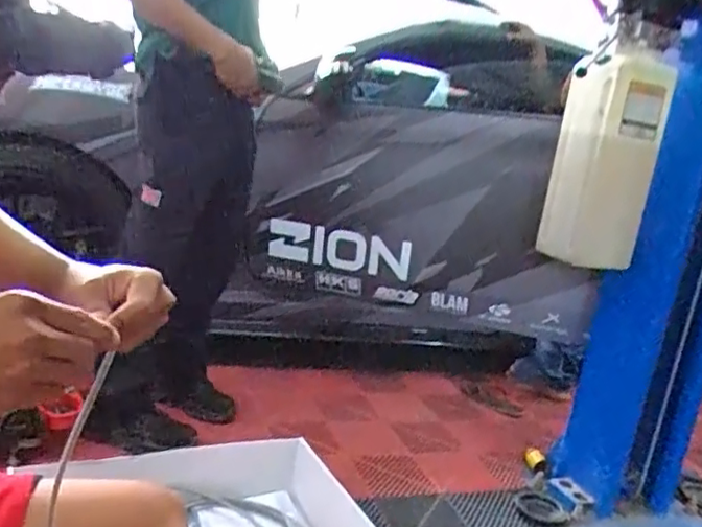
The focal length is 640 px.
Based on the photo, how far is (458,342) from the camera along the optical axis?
2.40 meters

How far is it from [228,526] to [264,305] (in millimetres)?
959

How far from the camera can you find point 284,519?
1.40 m

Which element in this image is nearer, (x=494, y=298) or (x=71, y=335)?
(x=71, y=335)

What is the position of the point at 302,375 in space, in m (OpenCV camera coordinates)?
(-0.162, 0.375, 2.154)

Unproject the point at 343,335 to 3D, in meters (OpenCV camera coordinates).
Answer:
(-0.028, 0.256, 2.309)

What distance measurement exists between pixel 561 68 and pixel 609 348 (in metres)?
1.45

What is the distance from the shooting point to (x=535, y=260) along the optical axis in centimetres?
189.6

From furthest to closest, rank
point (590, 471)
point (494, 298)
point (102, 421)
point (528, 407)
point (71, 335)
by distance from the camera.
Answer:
point (528, 407) → point (494, 298) → point (590, 471) → point (102, 421) → point (71, 335)

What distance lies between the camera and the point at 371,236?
6.624 ft

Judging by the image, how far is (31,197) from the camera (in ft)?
6.74

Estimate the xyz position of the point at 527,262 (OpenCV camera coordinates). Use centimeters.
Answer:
(51.9, -0.2, 190.0)

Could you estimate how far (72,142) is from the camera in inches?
68.07

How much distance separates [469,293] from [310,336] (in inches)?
24.65

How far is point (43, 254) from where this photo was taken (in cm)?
71.8

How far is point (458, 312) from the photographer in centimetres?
205.2

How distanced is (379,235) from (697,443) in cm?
129.9

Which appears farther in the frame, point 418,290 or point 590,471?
point 418,290

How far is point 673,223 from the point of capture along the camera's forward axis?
158.3cm

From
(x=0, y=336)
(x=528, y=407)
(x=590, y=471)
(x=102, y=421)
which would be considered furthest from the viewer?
(x=528, y=407)

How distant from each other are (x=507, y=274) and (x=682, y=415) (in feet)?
1.95

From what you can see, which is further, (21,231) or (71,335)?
(21,231)

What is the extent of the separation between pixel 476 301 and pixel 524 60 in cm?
122.4
